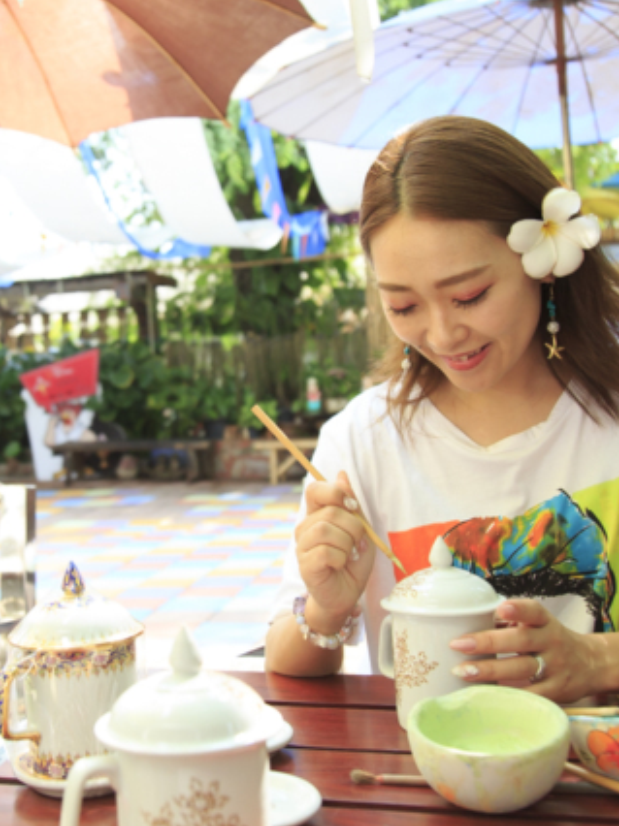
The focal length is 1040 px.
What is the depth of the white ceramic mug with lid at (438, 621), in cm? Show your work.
Edge pixels: (503, 597), (397, 716)
Actual size ≈ 15.8 cm
Size in pixels = sqrt((503 - 397)^2 + (716 - 597)^2) = 159 px
Depth = focal length * actual size / size in pixels = 1040 * 15.8 / 159 = 103.3 cm
